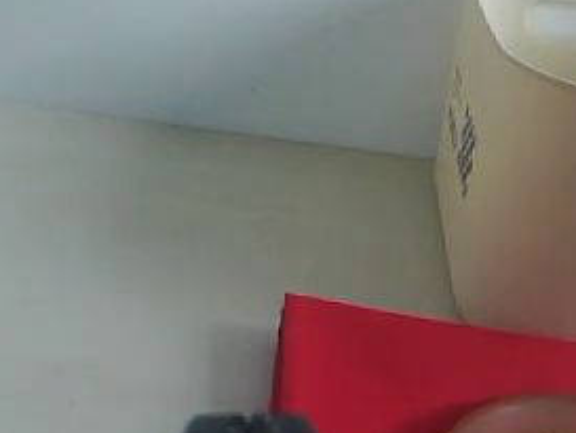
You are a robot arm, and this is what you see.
Operator: how far past the surface at (370, 379) is the surface at (218, 186), depth-wise
A) 17.1cm
B) 27.9cm
Robot: A) 17.1cm
Operator: how far past the surface at (511, 100) is the surface at (448, 20), depth-wise
A) 8.9cm
B) 17.5cm
Robot: B) 17.5cm
Operator: how far past the surface at (5, 284) is the surface at (93, 106), depth-wise
A) 9.9cm
B) 18.8cm
Robot: B) 18.8cm
